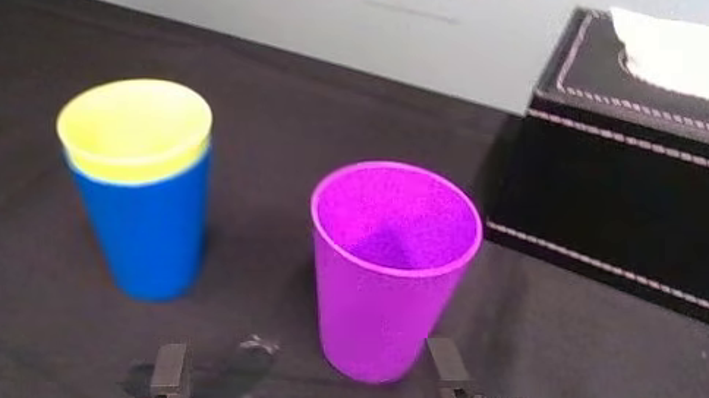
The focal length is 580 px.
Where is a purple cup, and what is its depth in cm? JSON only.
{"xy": [396, 228], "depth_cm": 25.7}
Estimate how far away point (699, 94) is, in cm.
26.9
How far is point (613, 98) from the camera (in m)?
0.26
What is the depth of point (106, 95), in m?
0.26
